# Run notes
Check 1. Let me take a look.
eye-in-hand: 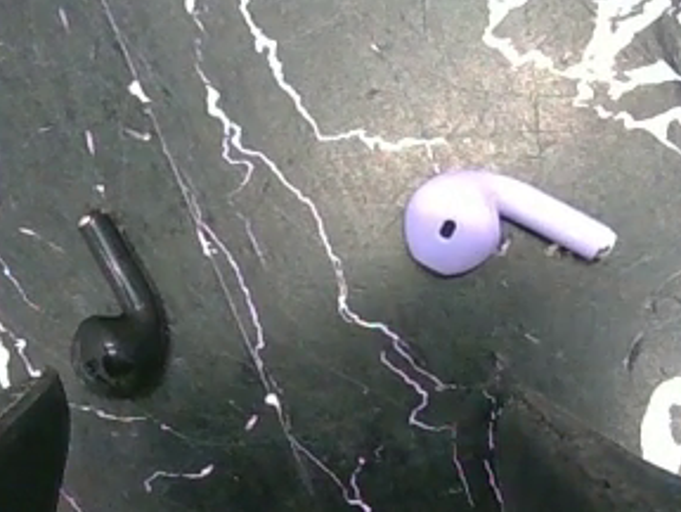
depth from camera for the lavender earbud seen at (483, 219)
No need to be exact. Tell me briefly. 15 centimeters from the camera.
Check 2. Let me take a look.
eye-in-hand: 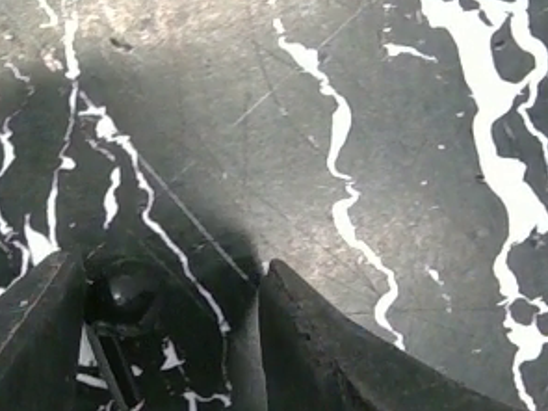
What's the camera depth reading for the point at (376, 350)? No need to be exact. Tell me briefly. Maybe 10 centimeters.
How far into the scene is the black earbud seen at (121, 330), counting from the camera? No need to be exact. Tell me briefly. It's 15 centimeters away.
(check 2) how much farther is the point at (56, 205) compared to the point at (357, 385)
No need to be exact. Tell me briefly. by 6 centimeters
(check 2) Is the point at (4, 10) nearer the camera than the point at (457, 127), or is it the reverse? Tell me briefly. the point at (4, 10)
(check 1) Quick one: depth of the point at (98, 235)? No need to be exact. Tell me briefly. It's 16 centimeters away.
